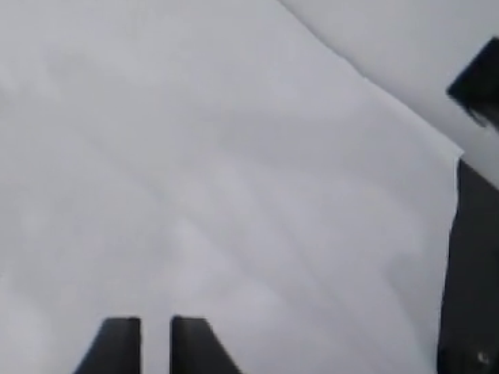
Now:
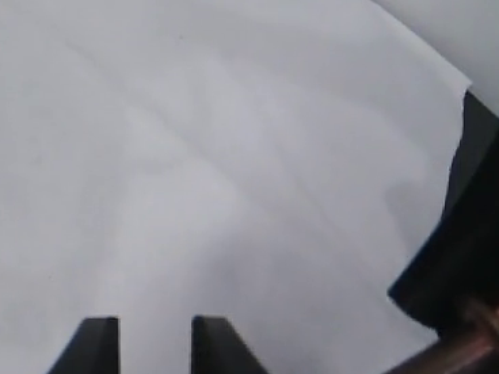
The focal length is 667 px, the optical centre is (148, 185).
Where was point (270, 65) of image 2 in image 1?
[270, 147]
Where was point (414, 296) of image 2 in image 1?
moved
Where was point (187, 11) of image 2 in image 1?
[191, 100]
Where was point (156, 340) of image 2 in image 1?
out of view
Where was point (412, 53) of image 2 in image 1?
[405, 126]
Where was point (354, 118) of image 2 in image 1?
[352, 194]
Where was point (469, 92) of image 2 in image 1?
[463, 162]
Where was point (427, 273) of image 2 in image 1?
moved
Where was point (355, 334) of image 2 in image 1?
out of view
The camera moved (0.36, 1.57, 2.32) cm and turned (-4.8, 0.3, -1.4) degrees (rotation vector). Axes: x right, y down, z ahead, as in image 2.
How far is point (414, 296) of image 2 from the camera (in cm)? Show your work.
In image 1: it moved, so can't triangulate
Depth ≈ 12.9 cm
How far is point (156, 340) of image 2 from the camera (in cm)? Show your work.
In image 1: out of view, so can't triangulate
Depth ≈ 28.0 cm
